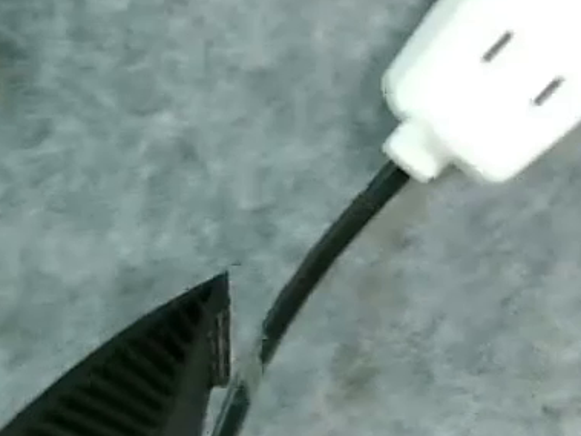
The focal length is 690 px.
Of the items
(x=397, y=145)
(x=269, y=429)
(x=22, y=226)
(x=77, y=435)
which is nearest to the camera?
(x=77, y=435)

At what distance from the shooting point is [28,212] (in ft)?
0.487

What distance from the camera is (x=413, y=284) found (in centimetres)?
15.3

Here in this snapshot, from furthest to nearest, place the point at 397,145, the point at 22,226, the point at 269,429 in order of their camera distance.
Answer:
the point at 269,429, the point at 22,226, the point at 397,145

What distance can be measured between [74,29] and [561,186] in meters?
0.102

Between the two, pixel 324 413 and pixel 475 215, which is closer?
pixel 475 215

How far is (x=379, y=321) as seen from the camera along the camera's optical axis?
0.518ft

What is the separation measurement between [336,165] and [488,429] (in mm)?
75

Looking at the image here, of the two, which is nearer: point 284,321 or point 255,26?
point 255,26

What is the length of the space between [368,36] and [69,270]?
0.083m

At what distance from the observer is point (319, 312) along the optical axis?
15.7 cm

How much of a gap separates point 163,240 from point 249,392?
0.044 m

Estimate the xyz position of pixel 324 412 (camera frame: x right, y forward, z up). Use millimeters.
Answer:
(8, 168, -46)

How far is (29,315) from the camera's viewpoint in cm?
15.9

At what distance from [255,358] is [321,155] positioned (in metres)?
0.052

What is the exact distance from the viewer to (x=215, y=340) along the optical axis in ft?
0.396

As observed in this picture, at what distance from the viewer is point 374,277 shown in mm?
153

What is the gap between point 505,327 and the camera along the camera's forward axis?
6.19 inches

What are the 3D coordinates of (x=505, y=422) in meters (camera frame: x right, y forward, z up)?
(0.050, 0.167, -0.048)

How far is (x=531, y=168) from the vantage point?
0.142 m

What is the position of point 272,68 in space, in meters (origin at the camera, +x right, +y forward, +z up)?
(-0.004, 0.135, 0.029)

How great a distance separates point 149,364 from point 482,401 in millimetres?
92

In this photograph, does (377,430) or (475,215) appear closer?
(475,215)
